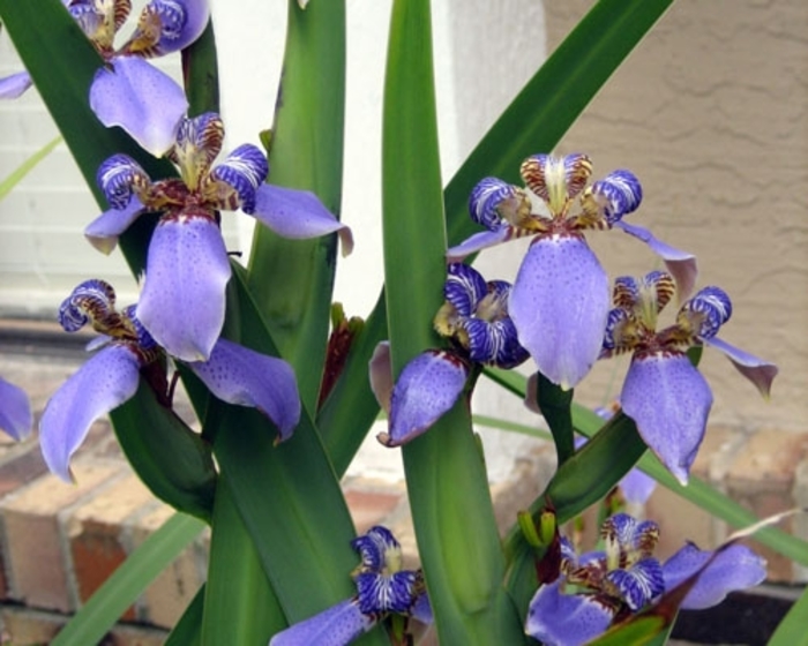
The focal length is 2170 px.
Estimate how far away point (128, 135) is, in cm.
70.7
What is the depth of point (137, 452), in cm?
69.9
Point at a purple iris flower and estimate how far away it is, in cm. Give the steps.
Location: (197, 230)
Edges: (144, 324), (246, 144)
Size in the image = √((246 − 144)² + (324 − 144)²) = 207 px
True size ≈ 6.5 cm
Depth = focal length × true size ÷ size in the image = 2170 × 6.5 ÷ 207 = 68.1 cm
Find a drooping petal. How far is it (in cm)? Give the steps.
Location: (561, 307)
Edges: (556, 237), (565, 388)
Size in the image = √((565 − 556)² + (388 − 237)²) = 151 px
True size ≈ 4.5 cm
Depth = focal length × true size ÷ size in the image = 2170 × 4.5 ÷ 151 = 64.7 cm
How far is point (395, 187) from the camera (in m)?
0.684
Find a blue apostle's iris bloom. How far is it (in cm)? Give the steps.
Location: (148, 359)
Edges: (72, 375), (293, 377)
Size in the image = √((293 − 72)² + (377 − 375)²) = 221 px
True size ≈ 6.9 cm
Depth = focal length × true size ÷ size in the image = 2170 × 6.9 ÷ 221 = 67.8 cm
